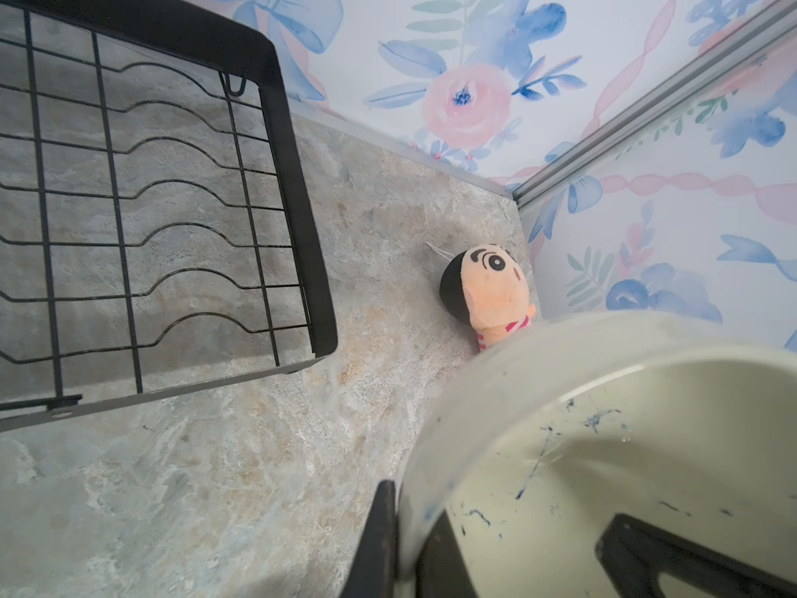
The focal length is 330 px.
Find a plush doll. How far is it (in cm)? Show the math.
Location: (483, 287)
Endpoints: (451, 312), (522, 273)
Apparent size = √((522 − 451)² + (312 − 273)²) = 81 px
Actual size ≈ 9.6 cm
Distance from the camera = focal length × actual size ÷ apparent size = 330 × 9.6 ÷ 81 = 39.1 cm
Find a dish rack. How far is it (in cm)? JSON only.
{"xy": [132, 270], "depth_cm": 24.9}
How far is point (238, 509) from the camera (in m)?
0.252
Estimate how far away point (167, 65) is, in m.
0.310
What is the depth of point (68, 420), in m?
0.212
